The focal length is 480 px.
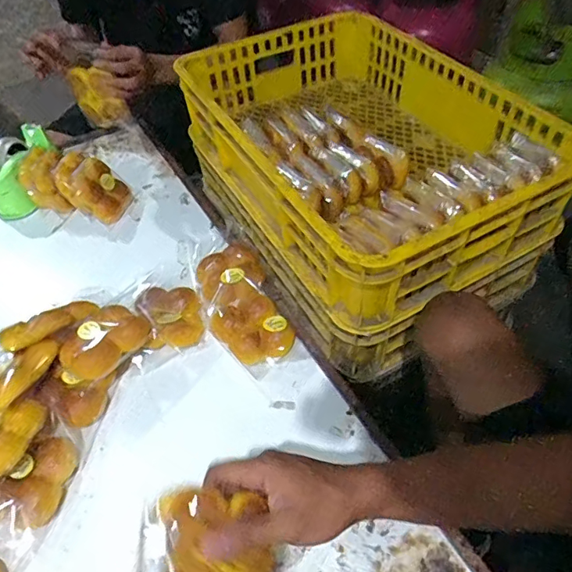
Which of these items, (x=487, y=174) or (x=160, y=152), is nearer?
(x=487, y=174)

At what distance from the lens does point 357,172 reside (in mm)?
683

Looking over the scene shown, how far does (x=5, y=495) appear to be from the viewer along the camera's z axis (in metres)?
0.611

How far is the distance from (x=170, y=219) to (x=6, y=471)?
1.686 feet

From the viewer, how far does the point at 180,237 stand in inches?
36.32

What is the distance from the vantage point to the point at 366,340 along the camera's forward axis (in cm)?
63.8

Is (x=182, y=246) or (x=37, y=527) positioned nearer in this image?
(x=37, y=527)

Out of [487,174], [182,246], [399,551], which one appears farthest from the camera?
[182,246]

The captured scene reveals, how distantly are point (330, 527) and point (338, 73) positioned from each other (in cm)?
90.9

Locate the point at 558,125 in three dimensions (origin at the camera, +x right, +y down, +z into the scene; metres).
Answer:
(0.391, -0.231, 0.666)

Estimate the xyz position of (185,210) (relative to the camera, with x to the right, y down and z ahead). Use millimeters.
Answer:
(-201, -152, 972)

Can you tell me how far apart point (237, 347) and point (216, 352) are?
0.146ft

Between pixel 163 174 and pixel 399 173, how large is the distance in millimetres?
572

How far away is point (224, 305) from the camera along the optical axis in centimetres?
77.9

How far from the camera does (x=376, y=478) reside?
0.404 m

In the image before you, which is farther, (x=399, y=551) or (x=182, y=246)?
(x=182, y=246)

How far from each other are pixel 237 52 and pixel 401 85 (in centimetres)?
33.5

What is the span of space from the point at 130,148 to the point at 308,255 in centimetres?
67.9

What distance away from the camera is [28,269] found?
0.904m

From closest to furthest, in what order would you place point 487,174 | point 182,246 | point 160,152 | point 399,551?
1. point 399,551
2. point 487,174
3. point 182,246
4. point 160,152

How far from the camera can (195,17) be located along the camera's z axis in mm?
1142

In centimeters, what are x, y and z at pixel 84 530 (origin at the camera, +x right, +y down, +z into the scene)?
(-25.1, 30.5, 61.9)

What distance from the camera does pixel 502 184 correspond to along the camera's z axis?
0.628 m
